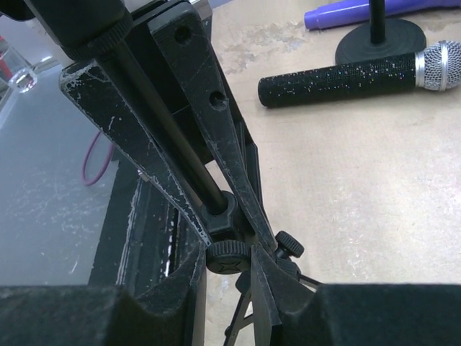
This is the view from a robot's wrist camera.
Would shifting the gripper slightly rightward, as seen by the camera, bring it nearer to the black-silver microphone?

yes

Would a rule saying the gripper must be to the right of the black-silver microphone, in the camera's view, be satisfied?

no

